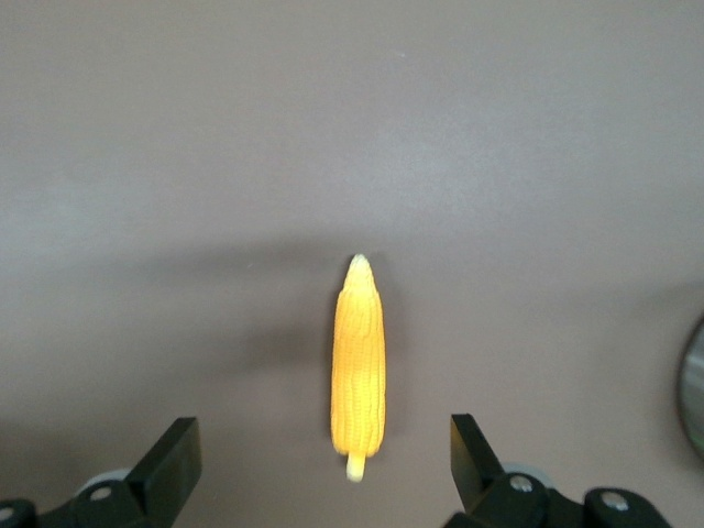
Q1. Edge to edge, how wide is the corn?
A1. 4.5 cm

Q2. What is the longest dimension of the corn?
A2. 21.5 cm

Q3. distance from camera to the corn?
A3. 36.7 cm

